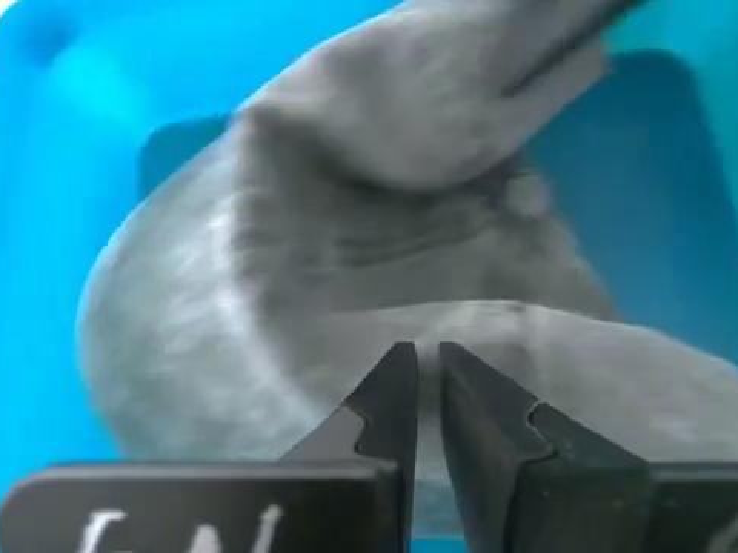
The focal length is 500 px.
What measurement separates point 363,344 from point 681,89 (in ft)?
0.59

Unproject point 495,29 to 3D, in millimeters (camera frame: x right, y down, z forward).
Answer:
(34, -66, 132)

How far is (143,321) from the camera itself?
155 mm

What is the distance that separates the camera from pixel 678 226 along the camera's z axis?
189mm

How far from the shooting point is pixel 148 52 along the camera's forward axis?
200 millimetres

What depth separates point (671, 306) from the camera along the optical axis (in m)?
0.18

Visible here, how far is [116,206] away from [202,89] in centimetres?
6.3

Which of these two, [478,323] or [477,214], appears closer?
[478,323]

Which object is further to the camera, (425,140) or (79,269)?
(79,269)

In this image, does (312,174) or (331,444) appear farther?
(312,174)

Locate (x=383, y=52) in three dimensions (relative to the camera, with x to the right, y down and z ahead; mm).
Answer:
(4, -63, 141)

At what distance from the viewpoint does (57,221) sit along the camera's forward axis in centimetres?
18.7

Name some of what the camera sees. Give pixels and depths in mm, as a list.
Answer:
- grey hat (346, 263): 170 mm

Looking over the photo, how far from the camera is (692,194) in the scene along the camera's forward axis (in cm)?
19.2

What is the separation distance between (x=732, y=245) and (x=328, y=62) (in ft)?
0.54

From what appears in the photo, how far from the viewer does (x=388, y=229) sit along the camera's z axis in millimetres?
178

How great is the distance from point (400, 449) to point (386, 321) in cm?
7.1

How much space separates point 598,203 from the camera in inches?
7.69
